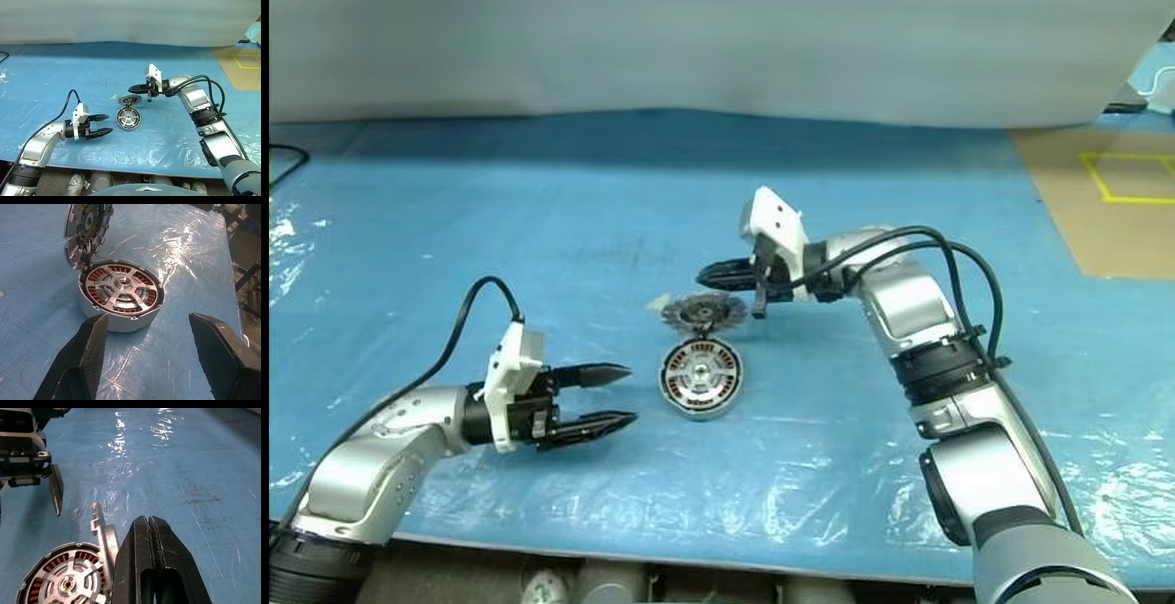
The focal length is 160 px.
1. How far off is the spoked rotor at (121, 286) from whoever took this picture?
17.2 centimeters
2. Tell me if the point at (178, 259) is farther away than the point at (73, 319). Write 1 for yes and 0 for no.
1
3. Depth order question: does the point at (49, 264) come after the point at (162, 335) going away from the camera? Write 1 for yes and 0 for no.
1
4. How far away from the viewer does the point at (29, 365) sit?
12.5 centimeters
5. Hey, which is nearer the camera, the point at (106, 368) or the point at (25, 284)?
The point at (106, 368)
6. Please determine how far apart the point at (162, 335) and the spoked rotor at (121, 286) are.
7.2 centimeters
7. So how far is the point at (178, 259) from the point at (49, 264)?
24.5 centimeters
